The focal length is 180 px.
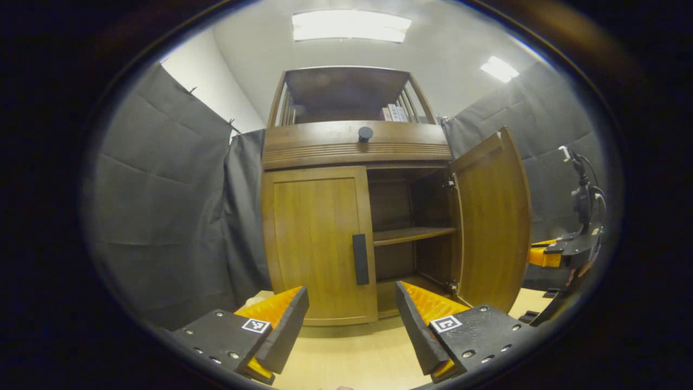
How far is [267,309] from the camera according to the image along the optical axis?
3.12 inches

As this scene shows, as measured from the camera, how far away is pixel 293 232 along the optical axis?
0.942 feet

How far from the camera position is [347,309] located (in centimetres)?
27.9

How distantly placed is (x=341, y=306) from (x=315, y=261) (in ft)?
0.402

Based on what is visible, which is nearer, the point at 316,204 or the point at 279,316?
the point at 279,316

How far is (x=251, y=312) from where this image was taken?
7.1cm

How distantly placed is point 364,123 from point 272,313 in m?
0.373

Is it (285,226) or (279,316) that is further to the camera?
(285,226)

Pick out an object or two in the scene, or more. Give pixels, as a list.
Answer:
- shelf (411, 234)
- cabinet (357, 146)

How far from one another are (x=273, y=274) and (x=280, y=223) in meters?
0.112

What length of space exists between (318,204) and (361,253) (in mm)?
123

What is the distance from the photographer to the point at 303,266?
282mm

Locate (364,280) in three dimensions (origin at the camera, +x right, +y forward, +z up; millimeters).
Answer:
(33, 282, -170)

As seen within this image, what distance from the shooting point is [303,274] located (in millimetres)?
280

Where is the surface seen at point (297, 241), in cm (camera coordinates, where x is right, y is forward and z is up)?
(-8.4, 28.6, -8.6)

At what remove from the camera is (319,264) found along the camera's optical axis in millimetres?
285

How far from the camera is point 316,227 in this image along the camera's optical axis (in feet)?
0.954
